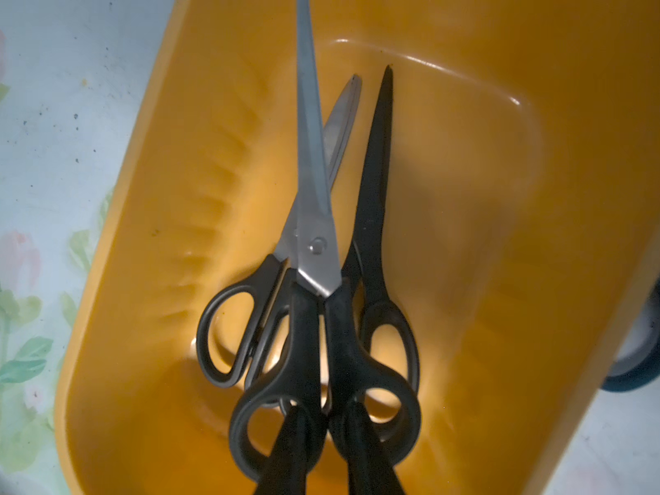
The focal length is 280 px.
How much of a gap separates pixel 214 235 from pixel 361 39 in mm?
123

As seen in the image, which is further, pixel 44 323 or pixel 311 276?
pixel 44 323

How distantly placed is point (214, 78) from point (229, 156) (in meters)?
0.04

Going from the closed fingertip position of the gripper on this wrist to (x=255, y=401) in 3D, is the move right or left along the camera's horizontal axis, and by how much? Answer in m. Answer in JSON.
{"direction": "left", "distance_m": 0.018}

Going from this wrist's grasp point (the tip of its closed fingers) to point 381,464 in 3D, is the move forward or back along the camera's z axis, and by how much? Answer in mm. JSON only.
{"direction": "back", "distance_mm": 32}

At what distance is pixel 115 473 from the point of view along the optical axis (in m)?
0.12

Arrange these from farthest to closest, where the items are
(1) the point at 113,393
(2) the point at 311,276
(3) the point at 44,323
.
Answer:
(3) the point at 44,323
(1) the point at 113,393
(2) the point at 311,276

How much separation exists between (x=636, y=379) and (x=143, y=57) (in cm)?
31.0

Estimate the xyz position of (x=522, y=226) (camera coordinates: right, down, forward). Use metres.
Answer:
(0.092, -0.009, 0.138)

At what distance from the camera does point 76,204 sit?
0.574ft

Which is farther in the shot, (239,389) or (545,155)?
(239,389)

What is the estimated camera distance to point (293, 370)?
0.266ft

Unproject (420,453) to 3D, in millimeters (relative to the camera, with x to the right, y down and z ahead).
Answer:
(47, 102, 146)

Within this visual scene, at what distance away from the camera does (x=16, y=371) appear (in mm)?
183

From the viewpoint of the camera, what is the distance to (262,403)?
81 mm

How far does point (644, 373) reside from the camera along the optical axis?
13.5 centimetres

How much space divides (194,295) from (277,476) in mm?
118

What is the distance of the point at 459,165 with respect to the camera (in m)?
0.14

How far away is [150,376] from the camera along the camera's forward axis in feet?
0.47

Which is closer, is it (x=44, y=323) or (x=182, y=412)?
(x=182, y=412)

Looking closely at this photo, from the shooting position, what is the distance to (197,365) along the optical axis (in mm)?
162

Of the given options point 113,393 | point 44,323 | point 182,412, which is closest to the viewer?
point 113,393

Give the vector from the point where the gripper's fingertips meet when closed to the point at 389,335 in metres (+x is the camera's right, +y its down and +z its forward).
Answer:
(0.035, -0.009, 0.055)

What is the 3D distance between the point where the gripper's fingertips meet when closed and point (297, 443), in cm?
2.8

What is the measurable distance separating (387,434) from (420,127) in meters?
0.13

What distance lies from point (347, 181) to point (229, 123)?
0.212 ft

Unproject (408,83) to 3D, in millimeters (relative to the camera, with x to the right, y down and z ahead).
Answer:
(40, -78, 146)
